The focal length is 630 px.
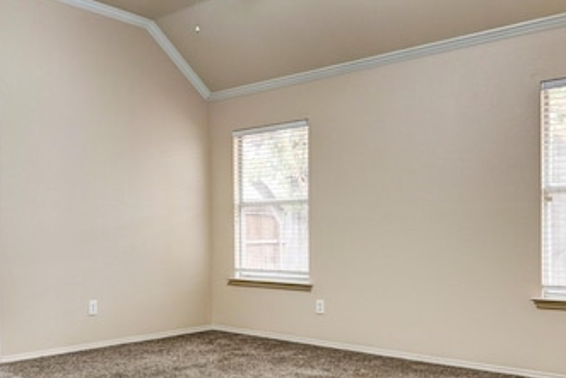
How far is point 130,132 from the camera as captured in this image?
17.7 ft

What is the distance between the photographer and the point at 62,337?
4.76m

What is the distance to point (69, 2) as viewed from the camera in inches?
191

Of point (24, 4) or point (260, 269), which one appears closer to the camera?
point (24, 4)

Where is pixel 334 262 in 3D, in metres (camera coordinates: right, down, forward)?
(0.40, 0.61, 5.38)

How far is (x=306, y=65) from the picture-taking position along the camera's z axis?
17.9 ft

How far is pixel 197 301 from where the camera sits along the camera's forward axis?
6028 millimetres

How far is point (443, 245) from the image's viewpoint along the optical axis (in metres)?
4.85

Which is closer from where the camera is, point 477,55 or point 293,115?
point 477,55

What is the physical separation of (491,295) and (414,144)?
120 centimetres

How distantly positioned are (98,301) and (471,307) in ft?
9.33

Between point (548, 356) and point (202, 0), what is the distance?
3.64m

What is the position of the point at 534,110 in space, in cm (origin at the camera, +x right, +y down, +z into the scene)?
(165, -53, 446)

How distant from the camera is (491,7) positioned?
4.43 m

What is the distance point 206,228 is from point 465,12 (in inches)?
119

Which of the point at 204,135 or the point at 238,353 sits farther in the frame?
the point at 204,135

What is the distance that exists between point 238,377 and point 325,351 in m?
1.12

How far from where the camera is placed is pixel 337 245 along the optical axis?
5.36 m

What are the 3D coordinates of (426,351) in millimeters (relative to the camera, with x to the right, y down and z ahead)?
(1031, 1192, 4918)

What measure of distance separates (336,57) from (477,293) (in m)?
2.11

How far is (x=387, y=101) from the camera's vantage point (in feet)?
16.8
